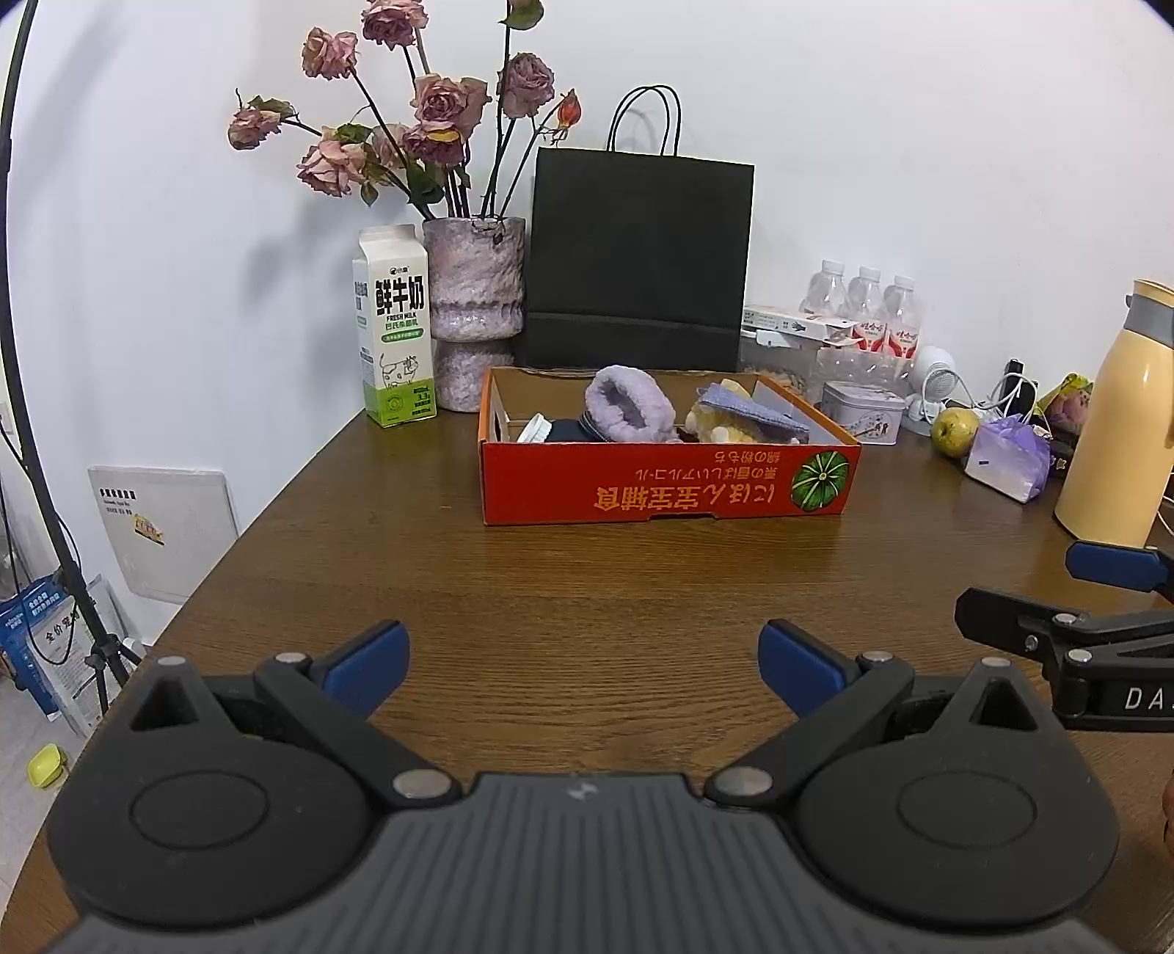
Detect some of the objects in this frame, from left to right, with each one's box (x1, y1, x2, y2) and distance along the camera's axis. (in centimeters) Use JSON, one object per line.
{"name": "dried pink rose", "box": [227, 106, 282, 150], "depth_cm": 41.9}
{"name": "dried pink rose", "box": [298, 128, 366, 197], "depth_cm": 42.4}
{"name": "white green milk carton", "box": [354, 225, 436, 427], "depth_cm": 54.5}
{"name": "dried pink rose", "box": [371, 123, 408, 170], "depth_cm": 53.9}
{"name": "dried pink rose", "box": [404, 123, 464, 167], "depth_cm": 45.3}
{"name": "dried pink rose", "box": [411, 73, 490, 140], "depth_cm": 41.3}
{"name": "stone flower vase", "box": [423, 217, 525, 343], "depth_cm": 58.1}
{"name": "red cardboard box", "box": [478, 368, 861, 525], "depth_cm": 41.0}
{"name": "dried pink rose", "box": [497, 52, 555, 119], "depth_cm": 42.6}
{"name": "black paper bag", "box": [516, 148, 754, 371], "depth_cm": 58.6}
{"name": "fluffy lavender scrunchie", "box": [585, 365, 676, 443], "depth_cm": 50.4}
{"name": "clear plastic bottle", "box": [801, 260, 847, 317], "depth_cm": 66.8}
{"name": "clear plastic bottle", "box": [839, 267, 887, 352], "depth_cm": 67.9}
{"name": "clear plastic bottle", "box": [883, 275, 922, 358], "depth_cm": 66.9}
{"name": "green yellow fruit", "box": [931, 407, 980, 459], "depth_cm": 59.9}

